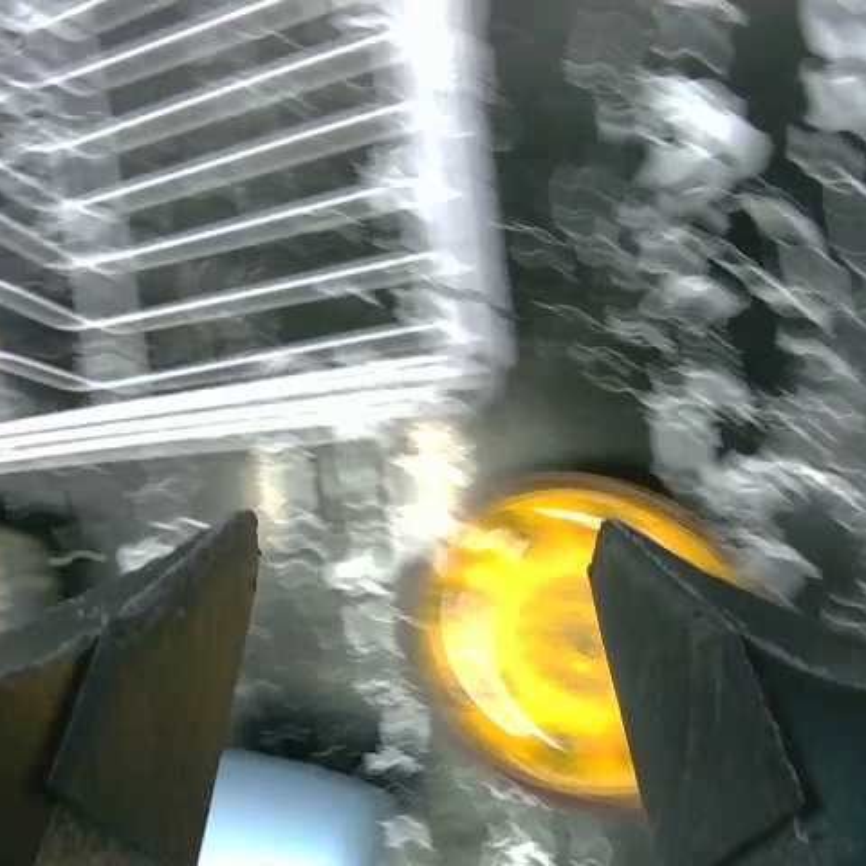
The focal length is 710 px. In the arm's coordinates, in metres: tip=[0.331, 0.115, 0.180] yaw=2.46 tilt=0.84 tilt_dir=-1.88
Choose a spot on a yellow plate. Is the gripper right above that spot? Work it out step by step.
Yellow plate: at (554, 632)
Where the gripper would land: (569, 446)
Error right in the picture ≈ -0.005 m
Error up in the picture ≈ -0.084 m
Picture right, in the arm's axes = (cos(yaw), sin(yaw)) = (cos(2.46), sin(2.46)) = (-0.777, 0.630)
Picture up, in the arm's axes = (-sin(yaw), cos(yaw)) = (-0.630, -0.777)
Move = error right × picture right + error up × picture up = -0.005 × (-0.777, 0.630) + (-0.084) × (-0.630, -0.777) = (0.057, 0.062) m
New position = tip + move = (0.331, 0.115) + (0.057, 0.062) = (0.388, 0.177) m
Distance to move = √(0.057² + 0.062²) = 0.084 m
Lined up (within 0.02 m)? 0.084 ≥ 0.02, so no
